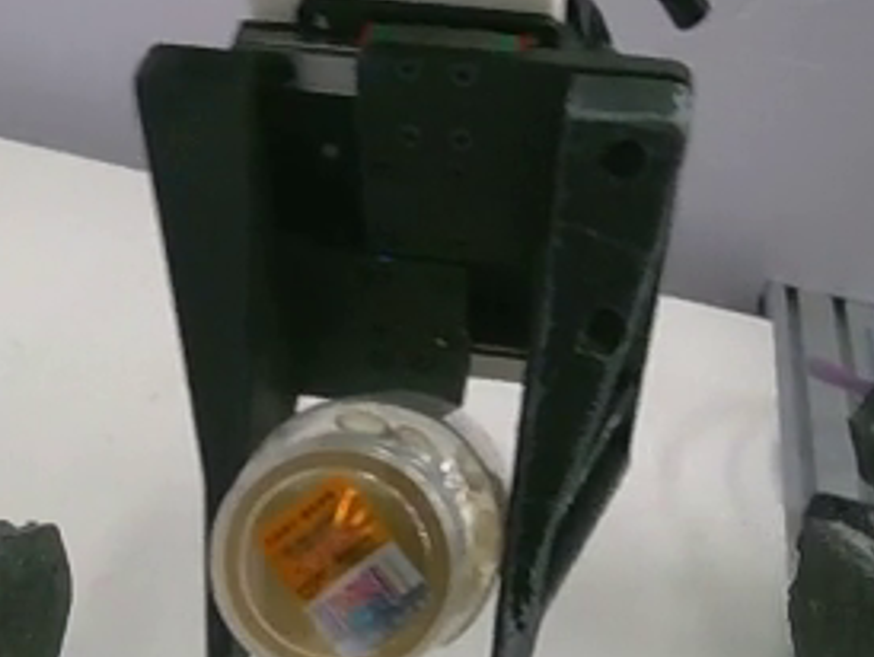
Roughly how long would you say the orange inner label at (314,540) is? 2 cm end to end.
